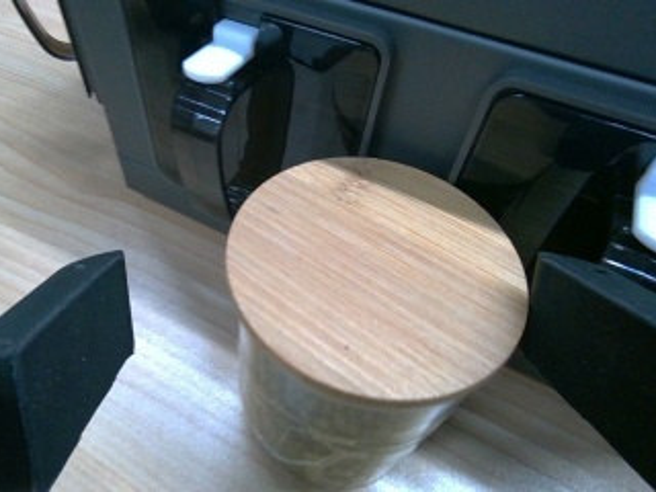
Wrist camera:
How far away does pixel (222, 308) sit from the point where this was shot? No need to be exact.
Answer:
180 millimetres
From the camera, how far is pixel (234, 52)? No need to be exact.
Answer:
115 millimetres
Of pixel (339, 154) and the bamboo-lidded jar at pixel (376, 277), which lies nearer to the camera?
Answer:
the bamboo-lidded jar at pixel (376, 277)
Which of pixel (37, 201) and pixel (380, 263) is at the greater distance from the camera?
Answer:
pixel (37, 201)
